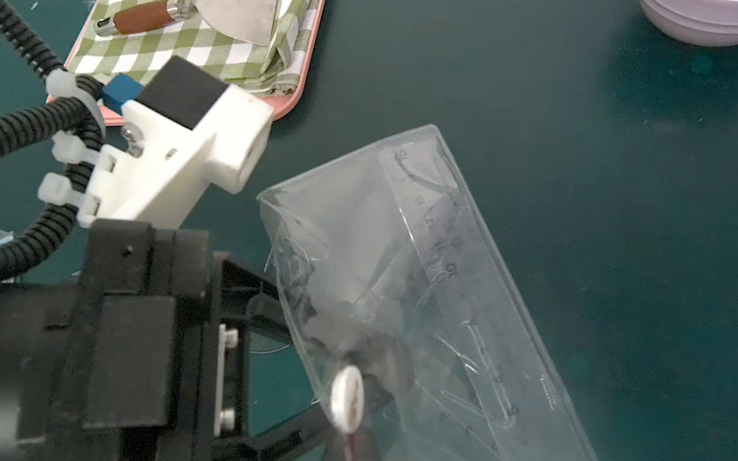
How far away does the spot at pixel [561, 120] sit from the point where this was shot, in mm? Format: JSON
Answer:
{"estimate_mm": 326}
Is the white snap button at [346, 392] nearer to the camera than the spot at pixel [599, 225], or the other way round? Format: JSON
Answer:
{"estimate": "white snap button at [346, 392]"}
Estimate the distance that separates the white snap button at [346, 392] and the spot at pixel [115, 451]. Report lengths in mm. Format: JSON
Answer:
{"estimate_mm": 61}
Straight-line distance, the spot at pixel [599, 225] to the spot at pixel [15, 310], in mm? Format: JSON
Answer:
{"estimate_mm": 305}
